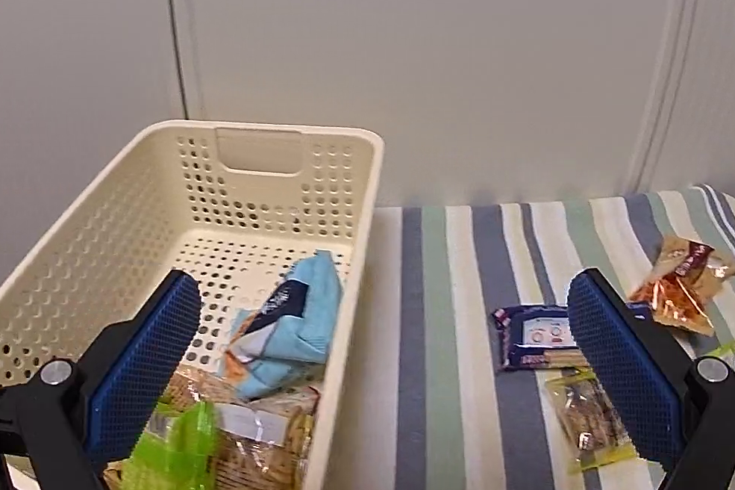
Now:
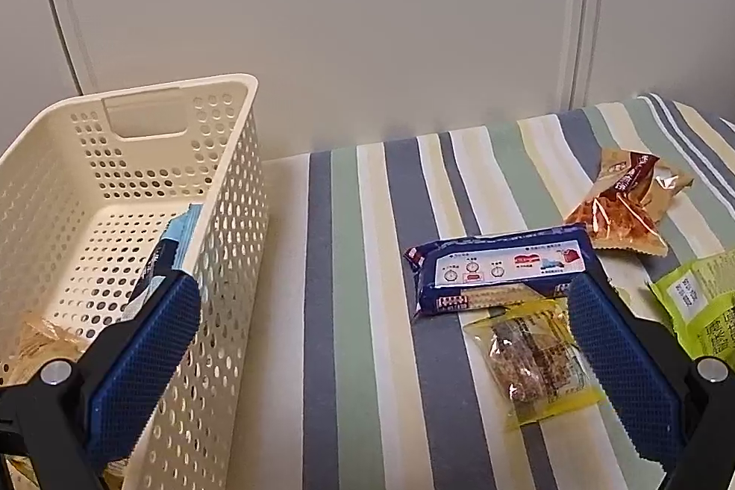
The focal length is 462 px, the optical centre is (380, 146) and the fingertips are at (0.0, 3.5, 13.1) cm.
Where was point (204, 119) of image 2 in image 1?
[319, 166]
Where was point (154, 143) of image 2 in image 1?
[262, 179]
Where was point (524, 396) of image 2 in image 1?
[590, 445]
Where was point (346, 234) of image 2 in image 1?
[436, 289]
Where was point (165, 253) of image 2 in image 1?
[290, 292]
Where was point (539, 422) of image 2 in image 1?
[598, 467]
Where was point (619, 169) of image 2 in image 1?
[677, 256]
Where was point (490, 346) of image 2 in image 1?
[565, 400]
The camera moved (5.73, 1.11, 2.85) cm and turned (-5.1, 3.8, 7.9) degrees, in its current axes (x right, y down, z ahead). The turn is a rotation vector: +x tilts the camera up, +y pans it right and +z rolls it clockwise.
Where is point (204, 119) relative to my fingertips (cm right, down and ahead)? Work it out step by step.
Match in image 1: (319, 166)
Lens distortion: too large to triangulate
Depth by eye ≈ 31.1 cm
Right of the camera ≈ -12.5 cm
Down from the camera ≈ -1.9 cm
Offset = (right, down, depth) - fingertips = (-12.5, -1.9, 31.1) - (0.0, 3.5, 13.1) = (-12.5, -5.4, 18.0) cm
Between the fingers? no
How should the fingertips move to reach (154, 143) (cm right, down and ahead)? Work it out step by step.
Match in image 1: (262, 179)
Lens distortion: too large to triangulate
Depth by eye ≈ 31.9 cm
Right of the camera ≈ -17.0 cm
Down from the camera ≈ -0.2 cm
Offset = (right, down, depth) - fingertips = (-17.0, -0.2, 31.9) - (0.0, 3.5, 13.1) = (-17.0, -3.7, 18.8) cm
Between the fingers? no
